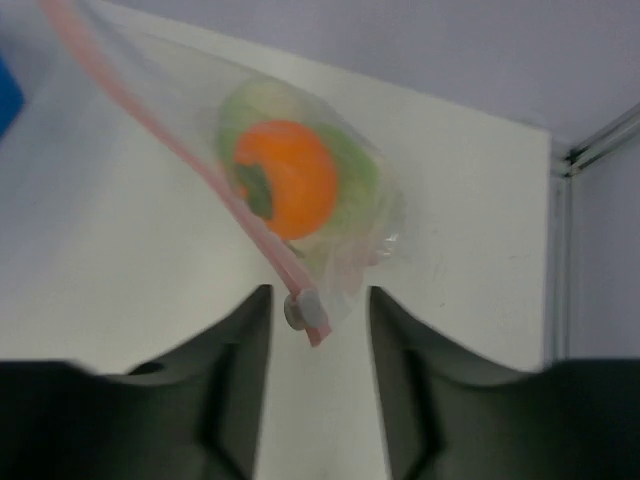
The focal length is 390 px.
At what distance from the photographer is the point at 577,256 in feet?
1.77

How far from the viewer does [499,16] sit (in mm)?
438

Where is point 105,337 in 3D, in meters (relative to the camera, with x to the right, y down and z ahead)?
(-0.232, 0.099, 0.412)

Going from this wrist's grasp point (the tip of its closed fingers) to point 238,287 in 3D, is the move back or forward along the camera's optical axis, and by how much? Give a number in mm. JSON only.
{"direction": "forward", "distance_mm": 300}

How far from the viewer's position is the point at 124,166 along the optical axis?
47.1 centimetres

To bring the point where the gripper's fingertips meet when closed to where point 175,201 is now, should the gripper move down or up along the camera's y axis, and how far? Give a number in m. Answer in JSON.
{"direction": "up", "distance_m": 0.071}

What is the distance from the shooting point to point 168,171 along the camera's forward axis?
477 mm

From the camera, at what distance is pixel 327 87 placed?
0.55 metres

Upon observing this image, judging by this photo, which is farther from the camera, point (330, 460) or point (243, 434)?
point (330, 460)

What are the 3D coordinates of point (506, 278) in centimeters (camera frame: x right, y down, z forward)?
(23.6, 4.4, 50.5)

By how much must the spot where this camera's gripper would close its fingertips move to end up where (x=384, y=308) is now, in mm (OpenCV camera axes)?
(21, 1, -26)

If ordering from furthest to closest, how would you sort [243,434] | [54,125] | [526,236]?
[526,236] > [54,125] > [243,434]

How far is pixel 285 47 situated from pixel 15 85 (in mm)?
334

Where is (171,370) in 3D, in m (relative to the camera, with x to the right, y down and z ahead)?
(-0.028, 0.024, 0.073)

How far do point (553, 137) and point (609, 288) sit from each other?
241 millimetres

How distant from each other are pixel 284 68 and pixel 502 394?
0.57 metres

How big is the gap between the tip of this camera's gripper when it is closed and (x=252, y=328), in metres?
0.04

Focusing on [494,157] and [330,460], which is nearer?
[330,460]

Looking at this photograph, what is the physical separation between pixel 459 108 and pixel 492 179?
0.388ft

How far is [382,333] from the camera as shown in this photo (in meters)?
0.12

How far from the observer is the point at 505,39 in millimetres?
463

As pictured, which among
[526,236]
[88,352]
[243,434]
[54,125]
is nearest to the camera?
[243,434]

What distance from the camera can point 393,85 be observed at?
1.861 feet

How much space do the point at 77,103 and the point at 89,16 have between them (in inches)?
5.48

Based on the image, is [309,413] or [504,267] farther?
[504,267]

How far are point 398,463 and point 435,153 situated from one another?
501 mm

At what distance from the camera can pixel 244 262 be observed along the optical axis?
45.9 cm
